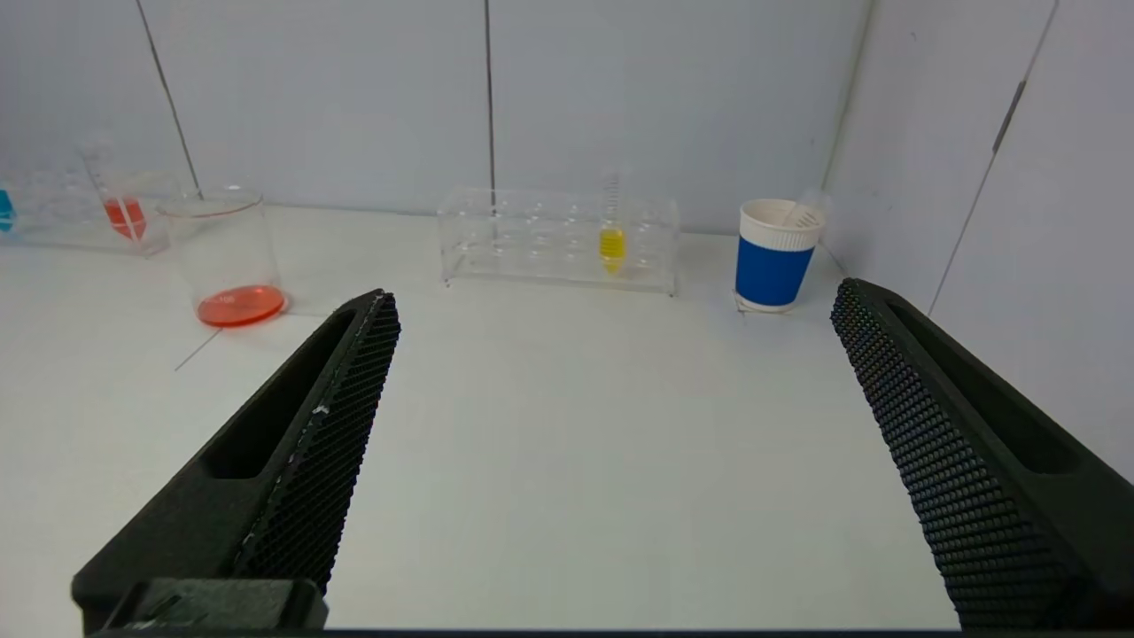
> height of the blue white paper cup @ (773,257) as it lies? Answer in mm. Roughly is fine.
~88 millimetres
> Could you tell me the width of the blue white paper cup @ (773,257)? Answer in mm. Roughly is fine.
~63 millimetres
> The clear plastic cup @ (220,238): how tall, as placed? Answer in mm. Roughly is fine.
~102 millimetres
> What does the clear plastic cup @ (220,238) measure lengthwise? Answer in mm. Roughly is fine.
~124 millimetres
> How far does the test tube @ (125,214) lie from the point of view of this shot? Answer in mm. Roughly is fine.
~595 millimetres
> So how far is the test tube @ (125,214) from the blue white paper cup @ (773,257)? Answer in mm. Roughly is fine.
~653 millimetres
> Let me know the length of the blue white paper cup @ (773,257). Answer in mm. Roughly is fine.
~109 millimetres
